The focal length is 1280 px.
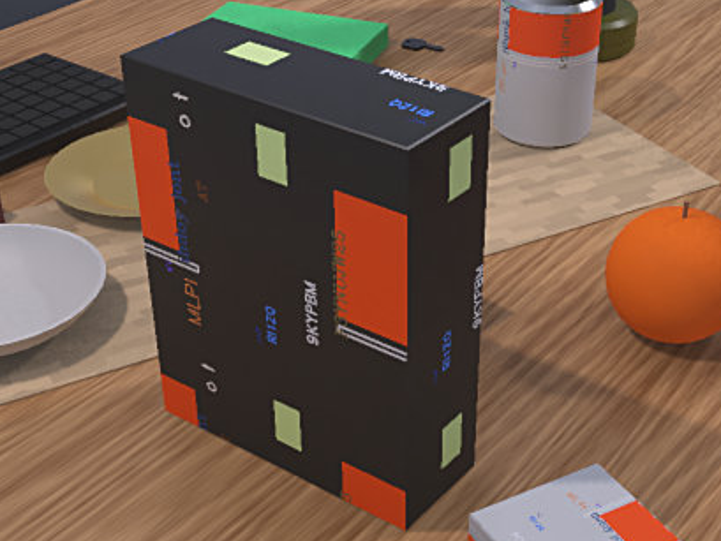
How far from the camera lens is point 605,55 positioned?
1.089 meters

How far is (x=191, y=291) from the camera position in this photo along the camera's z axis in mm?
628

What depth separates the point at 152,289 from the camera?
0.647 m

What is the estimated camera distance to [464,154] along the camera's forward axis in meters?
0.536

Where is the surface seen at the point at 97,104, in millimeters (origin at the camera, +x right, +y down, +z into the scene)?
(-198, -125, 984)

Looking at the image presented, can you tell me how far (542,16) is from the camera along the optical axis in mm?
894

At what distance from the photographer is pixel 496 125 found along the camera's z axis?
0.968m

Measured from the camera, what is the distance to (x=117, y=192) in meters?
0.890

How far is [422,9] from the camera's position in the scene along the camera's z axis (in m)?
1.208

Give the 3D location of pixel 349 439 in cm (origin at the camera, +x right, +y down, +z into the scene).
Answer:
(-0.5, 8.0, 60.1)
